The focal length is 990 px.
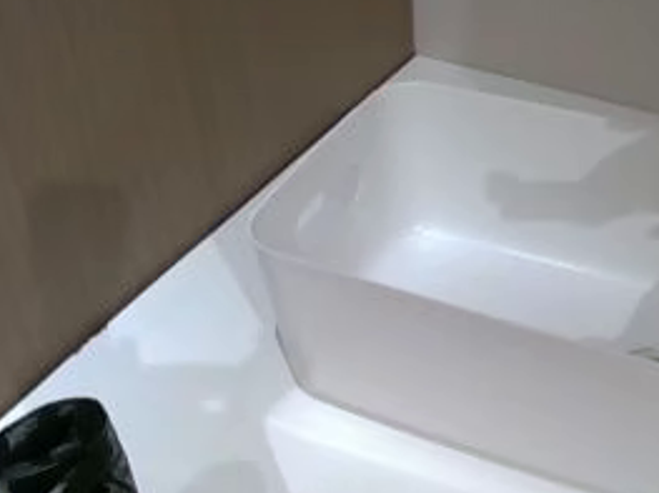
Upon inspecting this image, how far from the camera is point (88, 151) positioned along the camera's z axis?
614 millimetres

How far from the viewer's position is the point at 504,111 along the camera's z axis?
0.631 m

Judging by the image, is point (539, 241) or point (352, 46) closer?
point (539, 241)

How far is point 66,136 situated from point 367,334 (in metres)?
0.217

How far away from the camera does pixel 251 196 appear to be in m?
0.773

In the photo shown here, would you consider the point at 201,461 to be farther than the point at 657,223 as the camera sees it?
No

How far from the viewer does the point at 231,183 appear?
0.750 metres

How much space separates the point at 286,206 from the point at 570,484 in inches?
8.74

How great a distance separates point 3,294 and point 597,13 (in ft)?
1.673

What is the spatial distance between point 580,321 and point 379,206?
156 mm

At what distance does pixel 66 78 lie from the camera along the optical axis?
582 millimetres

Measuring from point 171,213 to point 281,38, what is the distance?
6.24 inches

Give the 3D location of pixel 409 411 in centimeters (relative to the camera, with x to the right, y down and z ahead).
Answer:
(4.6, 9.3, 55.3)

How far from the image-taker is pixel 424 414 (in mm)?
548

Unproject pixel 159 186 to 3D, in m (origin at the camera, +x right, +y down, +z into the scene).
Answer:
(-0.112, -0.040, 0.680)

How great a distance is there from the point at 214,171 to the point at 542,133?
0.241 metres

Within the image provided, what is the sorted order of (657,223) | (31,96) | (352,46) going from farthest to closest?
(352,46) → (657,223) → (31,96)

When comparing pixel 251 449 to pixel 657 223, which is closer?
pixel 251 449

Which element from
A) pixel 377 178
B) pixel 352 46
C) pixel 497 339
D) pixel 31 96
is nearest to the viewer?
pixel 497 339

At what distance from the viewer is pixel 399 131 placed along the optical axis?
0.664 meters

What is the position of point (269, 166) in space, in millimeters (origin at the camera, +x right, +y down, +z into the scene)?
(-45, -62, 785)

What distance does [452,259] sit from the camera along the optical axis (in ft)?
2.249

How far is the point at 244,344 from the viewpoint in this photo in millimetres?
641
